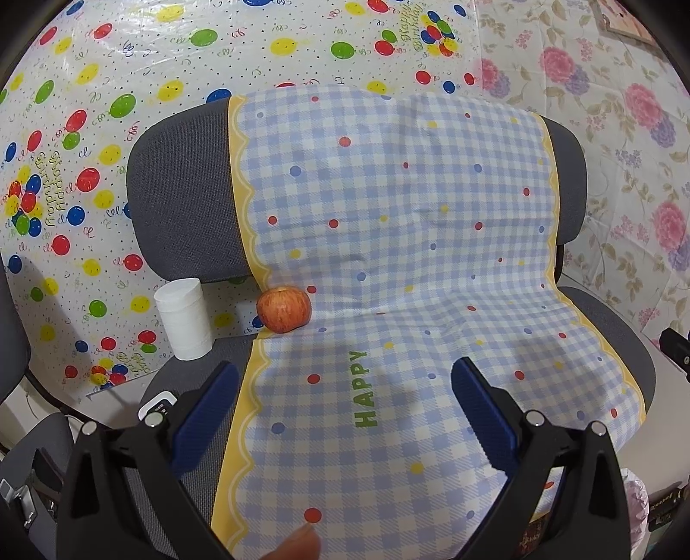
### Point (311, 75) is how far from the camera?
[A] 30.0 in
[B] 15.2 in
[B] 15.2 in

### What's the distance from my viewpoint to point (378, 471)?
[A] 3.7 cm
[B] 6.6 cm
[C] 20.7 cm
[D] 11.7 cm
[C] 20.7 cm

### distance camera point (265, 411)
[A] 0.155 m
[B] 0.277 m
[B] 0.277 m

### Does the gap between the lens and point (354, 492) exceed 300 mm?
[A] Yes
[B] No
[B] No

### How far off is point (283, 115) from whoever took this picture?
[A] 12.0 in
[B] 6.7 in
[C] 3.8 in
[A] 12.0 in

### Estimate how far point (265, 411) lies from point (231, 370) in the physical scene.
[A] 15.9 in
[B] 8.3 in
[B] 8.3 in

